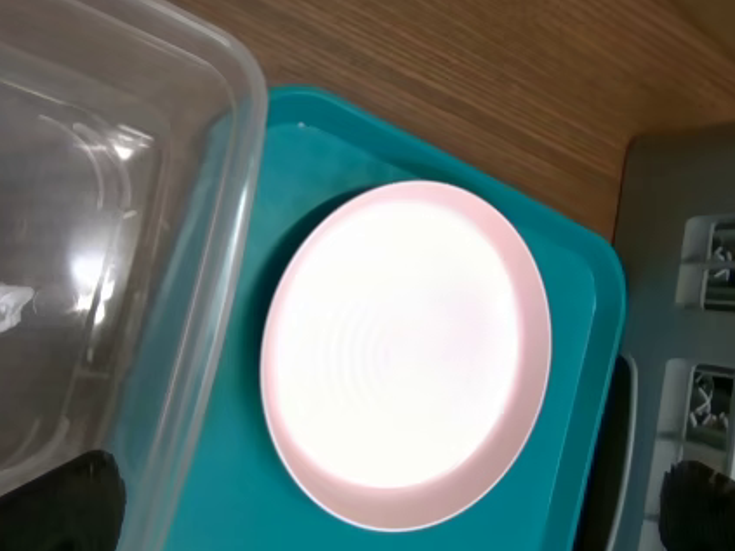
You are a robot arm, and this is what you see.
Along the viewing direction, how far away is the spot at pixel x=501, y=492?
36.1 cm
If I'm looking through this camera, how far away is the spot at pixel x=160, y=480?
16.3 cm
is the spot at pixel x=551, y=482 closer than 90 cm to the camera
yep
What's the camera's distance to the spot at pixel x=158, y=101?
23.1 cm
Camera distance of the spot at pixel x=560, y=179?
38.5 cm
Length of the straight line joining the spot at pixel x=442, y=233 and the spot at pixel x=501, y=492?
17.6 cm
